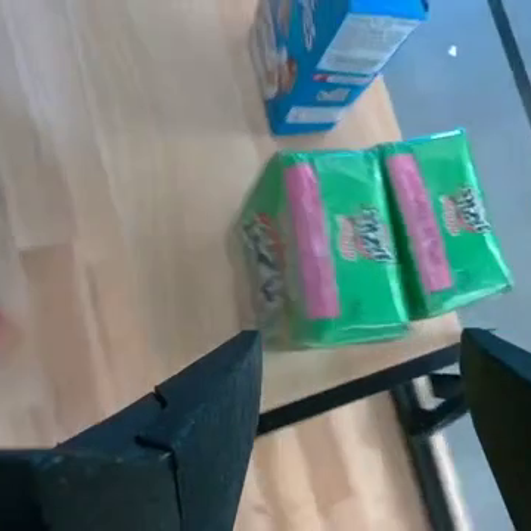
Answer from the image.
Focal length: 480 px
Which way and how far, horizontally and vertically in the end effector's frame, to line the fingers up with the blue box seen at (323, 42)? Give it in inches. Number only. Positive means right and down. -0.4, -3.0
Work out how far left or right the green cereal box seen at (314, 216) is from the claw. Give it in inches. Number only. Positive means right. -0.5
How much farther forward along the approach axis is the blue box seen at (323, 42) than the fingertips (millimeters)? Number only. 145
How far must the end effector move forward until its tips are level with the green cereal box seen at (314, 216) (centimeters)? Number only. 6.7
